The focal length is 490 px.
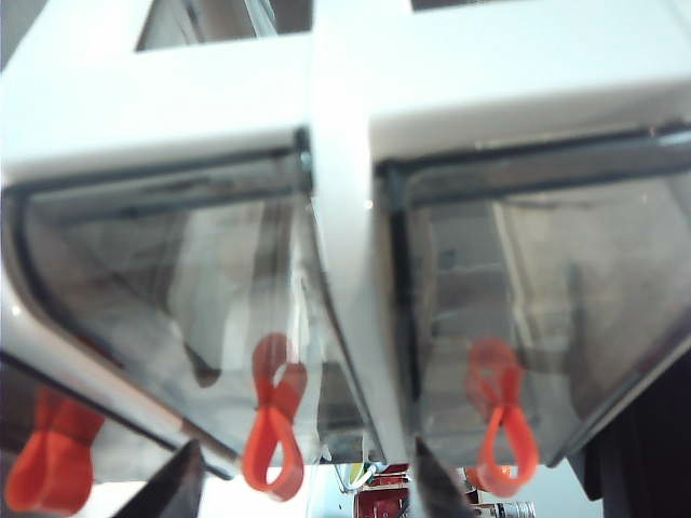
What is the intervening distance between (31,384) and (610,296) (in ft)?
0.34

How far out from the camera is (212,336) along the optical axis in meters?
0.09

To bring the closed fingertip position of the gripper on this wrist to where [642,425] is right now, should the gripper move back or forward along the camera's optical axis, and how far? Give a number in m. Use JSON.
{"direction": "forward", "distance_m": 0.036}

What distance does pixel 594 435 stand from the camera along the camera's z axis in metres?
0.14

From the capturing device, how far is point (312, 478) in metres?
0.52

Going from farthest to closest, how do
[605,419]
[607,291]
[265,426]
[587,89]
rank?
[605,419] → [265,426] → [607,291] → [587,89]

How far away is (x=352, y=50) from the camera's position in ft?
0.20

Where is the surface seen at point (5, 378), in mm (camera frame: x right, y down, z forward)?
(-62, 21, 88)

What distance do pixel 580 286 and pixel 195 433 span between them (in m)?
0.10

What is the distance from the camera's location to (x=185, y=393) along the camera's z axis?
0.11 meters

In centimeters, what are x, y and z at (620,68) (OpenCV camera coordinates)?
(2.9, -2.1, 5.3)

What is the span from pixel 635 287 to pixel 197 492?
0.276 feet

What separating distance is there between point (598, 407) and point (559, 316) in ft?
0.18

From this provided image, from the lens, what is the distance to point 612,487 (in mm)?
135

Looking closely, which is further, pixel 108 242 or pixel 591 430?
pixel 591 430

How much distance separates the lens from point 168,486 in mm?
81

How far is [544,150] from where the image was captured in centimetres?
5.5

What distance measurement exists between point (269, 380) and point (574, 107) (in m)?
0.08

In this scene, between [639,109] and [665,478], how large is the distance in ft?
0.40

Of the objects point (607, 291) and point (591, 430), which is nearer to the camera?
point (607, 291)

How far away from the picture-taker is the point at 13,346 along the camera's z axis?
80 mm

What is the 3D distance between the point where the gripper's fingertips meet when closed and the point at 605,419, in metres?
0.08

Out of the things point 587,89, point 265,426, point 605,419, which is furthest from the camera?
point 605,419

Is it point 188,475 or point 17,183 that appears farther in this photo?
point 188,475

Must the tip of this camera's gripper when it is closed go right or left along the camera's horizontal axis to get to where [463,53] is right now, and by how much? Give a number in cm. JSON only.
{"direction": "right", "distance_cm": 2.2}

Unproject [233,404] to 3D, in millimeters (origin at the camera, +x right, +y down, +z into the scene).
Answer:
(-28, 33, 112)

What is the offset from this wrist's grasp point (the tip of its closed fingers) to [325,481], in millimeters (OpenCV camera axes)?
(-25, 221, 480)
